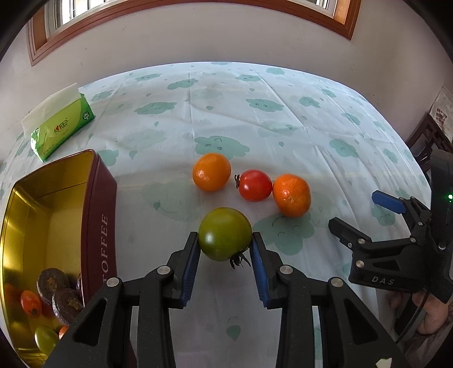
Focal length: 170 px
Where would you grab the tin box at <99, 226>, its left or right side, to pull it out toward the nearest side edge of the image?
left

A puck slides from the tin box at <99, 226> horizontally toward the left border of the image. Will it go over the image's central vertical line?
no

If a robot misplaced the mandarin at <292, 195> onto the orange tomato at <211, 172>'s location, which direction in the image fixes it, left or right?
right

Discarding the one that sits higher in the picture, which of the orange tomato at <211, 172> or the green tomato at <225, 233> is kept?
the green tomato

